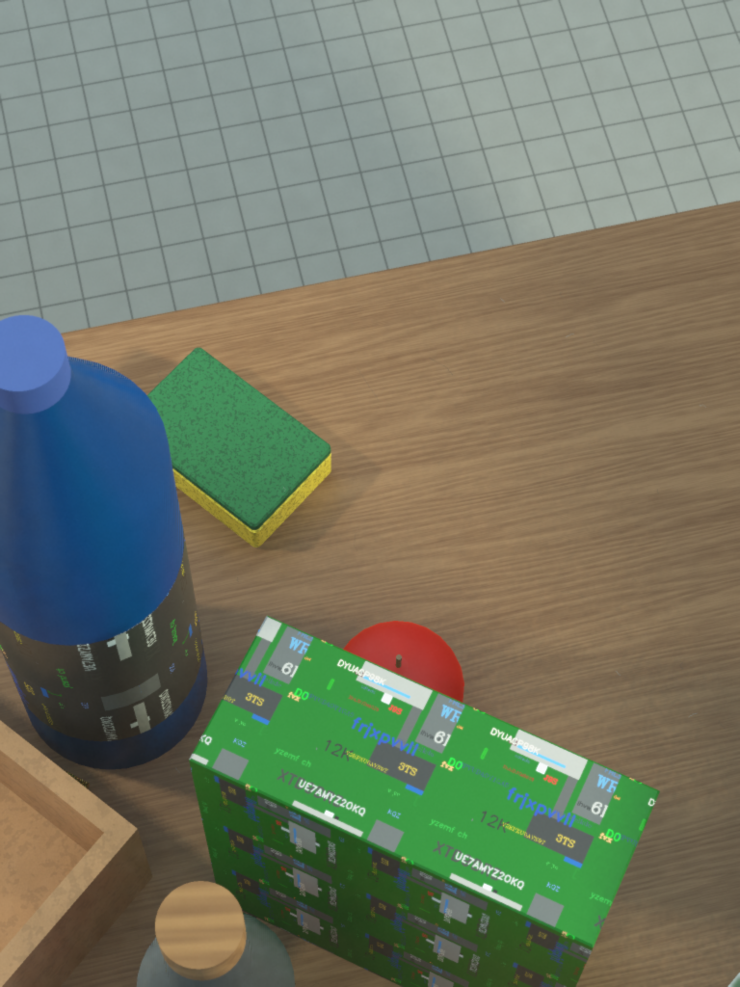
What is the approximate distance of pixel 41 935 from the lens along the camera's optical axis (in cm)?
84.0

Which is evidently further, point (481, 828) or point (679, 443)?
point (679, 443)

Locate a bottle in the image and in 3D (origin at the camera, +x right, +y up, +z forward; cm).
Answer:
(92, 558), at (-10.2, -2.4, 74.5)

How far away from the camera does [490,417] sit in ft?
3.396

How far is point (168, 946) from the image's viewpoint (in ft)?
2.238

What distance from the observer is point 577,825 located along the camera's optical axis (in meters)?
0.737

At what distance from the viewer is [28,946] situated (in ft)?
2.750

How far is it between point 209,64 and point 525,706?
1.121 meters

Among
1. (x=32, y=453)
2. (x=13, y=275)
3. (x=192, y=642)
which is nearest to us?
(x=32, y=453)

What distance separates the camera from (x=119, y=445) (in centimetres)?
73.4

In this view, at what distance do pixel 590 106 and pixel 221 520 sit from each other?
3.383 ft

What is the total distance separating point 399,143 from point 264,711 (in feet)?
3.991

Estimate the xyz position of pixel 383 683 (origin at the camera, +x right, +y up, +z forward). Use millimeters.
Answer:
(5, -71, 761)

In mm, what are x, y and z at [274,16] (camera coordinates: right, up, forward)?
(-93, 460, 1964)

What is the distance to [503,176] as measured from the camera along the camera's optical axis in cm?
188.4

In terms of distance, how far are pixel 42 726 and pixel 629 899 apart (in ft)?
0.914

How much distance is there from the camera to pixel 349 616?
3.234ft

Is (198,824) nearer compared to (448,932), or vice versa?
(448,932)
